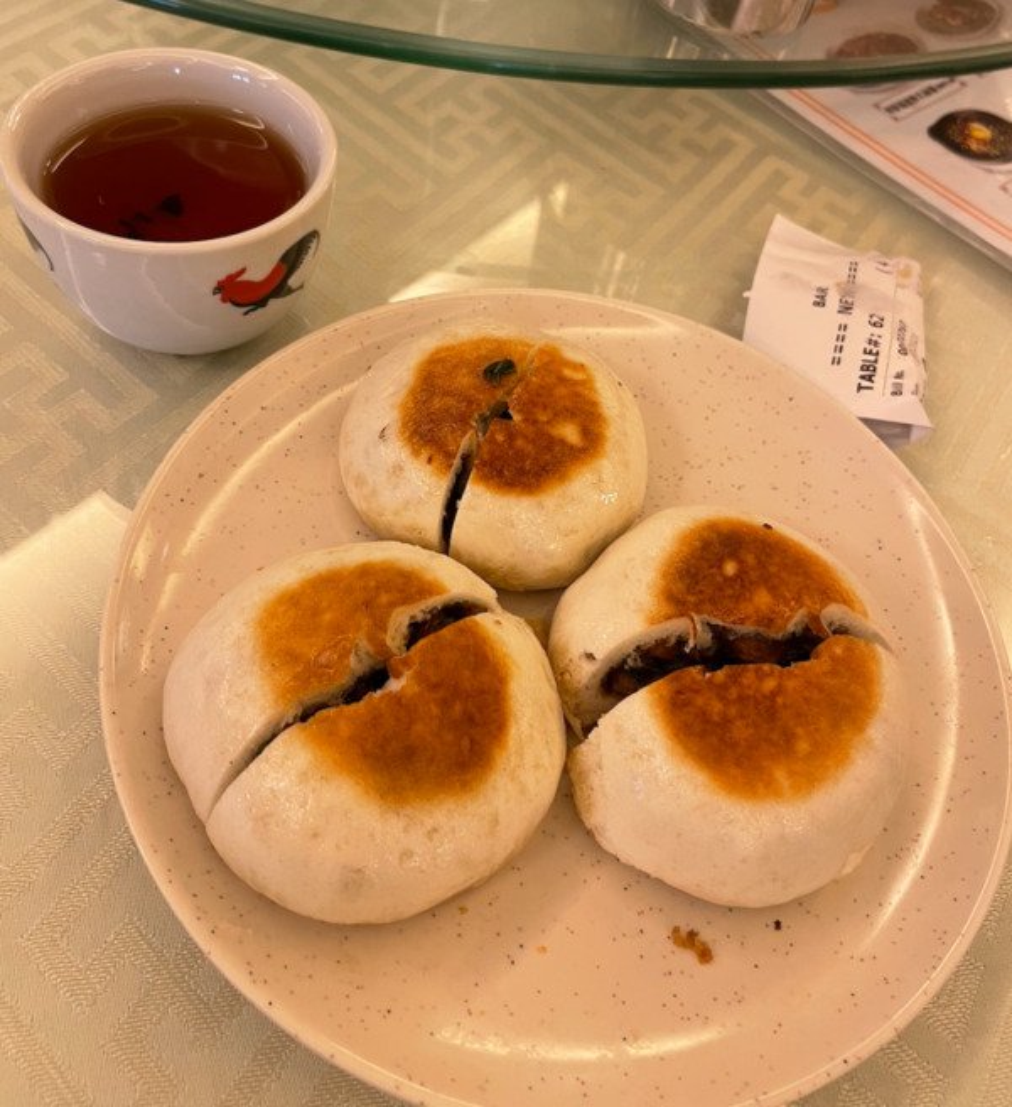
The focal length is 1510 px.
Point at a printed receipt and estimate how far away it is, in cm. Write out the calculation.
Pixel: (844, 326)
Endpoints: (766, 238), (930, 431)
Size in pixels = √((930 - 766)² + (431 - 238)²) = 253 px
Physical size ≈ 6.8 cm
Depth = focal length · physical size / size in pixels = 1510 · 6.8 / 253 = 40.6 cm
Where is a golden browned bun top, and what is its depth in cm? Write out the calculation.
Pixel: (764, 697)
Endpoints: (727, 518), (798, 795)
Size in pixels = √((798 - 727)² + (795 - 518)²) = 286 px
Physical size ≈ 5.7 cm
Depth = focal length · physical size / size in pixels = 1510 · 5.7 / 286 = 30.1 cm
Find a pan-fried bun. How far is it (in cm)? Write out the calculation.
Pixel: (363, 731)
Endpoints: (164, 694), (559, 765)
Size in pixels = √((559 - 164)² + (765 - 694)²) = 401 px
Physical size ≈ 7.8 cm
Depth = focal length · physical size / size in pixels = 1510 · 7.8 / 401 = 29.4 cm
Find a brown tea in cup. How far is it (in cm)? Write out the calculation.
Pixel: (172, 174)
Endpoints: (41, 181), (304, 171)
Size in pixels = √((304 - 41)² + (181 - 171)²) = 263 px
Physical size ≈ 6.4 cm
Depth = focal length · physical size / size in pixels = 1510 · 6.4 / 263 = 36.7 cm
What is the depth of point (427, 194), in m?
0.437
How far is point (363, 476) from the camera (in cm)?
33.4
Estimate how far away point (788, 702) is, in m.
0.300
